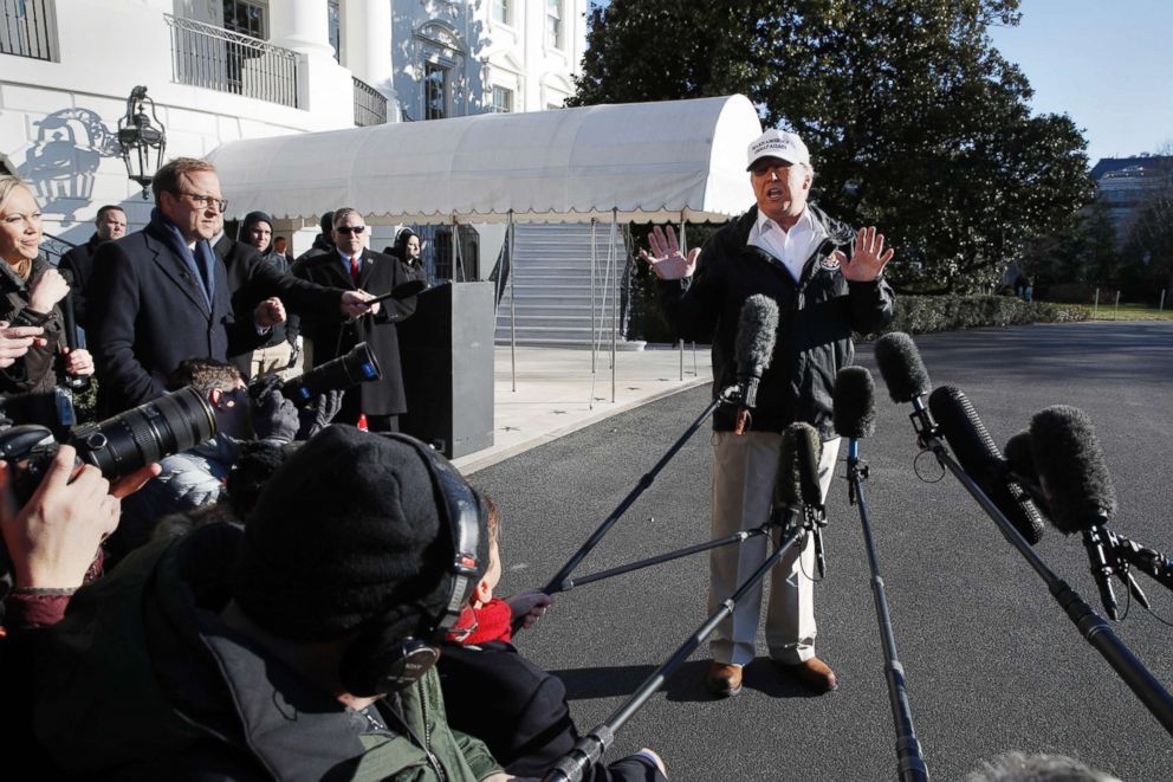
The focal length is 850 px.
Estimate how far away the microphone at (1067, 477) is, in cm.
160.8
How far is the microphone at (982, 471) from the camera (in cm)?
206.1
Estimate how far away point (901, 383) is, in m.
2.38
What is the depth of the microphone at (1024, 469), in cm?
192.9
